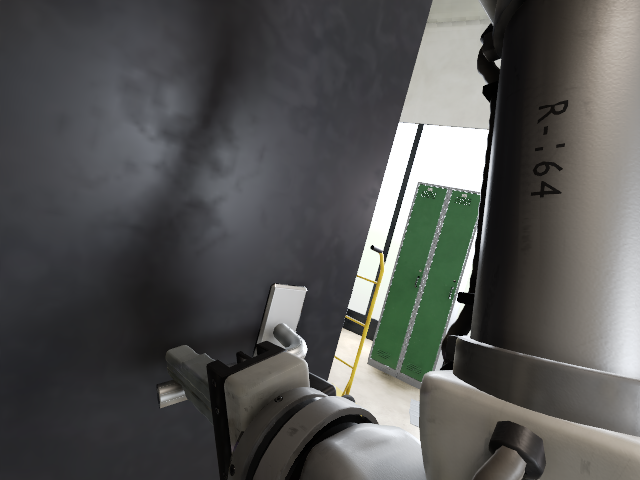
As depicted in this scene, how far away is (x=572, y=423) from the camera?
2.80 inches

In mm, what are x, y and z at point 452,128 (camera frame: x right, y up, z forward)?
(1475, 1241, 3746)

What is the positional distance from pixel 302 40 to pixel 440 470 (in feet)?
1.133

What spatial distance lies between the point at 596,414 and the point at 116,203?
0.298 m

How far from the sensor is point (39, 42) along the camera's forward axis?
22.2 centimetres

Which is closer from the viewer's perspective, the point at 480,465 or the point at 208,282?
the point at 480,465

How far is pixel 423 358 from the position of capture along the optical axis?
297.3 centimetres

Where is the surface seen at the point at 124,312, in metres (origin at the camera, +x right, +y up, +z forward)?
(-0.164, -0.061, 0.282)

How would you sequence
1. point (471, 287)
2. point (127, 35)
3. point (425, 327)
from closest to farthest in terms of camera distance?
point (471, 287), point (127, 35), point (425, 327)

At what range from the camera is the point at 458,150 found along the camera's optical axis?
3.696 metres

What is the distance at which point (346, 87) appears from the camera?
0.357 meters

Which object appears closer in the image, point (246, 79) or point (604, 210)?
point (604, 210)

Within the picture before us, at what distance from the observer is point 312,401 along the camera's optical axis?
0.153 metres

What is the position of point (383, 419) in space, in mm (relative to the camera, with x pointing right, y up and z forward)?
(440, -1243, 2329)

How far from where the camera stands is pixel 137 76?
25.5 cm

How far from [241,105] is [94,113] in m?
0.113

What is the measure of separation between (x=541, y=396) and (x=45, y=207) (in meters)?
0.301

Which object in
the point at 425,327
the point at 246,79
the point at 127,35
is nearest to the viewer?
the point at 127,35

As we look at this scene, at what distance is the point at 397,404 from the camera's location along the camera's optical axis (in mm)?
2597

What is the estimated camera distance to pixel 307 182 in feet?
1.160

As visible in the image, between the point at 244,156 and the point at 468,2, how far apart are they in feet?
13.973

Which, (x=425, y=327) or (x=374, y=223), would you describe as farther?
(x=374, y=223)

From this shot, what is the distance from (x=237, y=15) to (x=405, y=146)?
156.49 inches
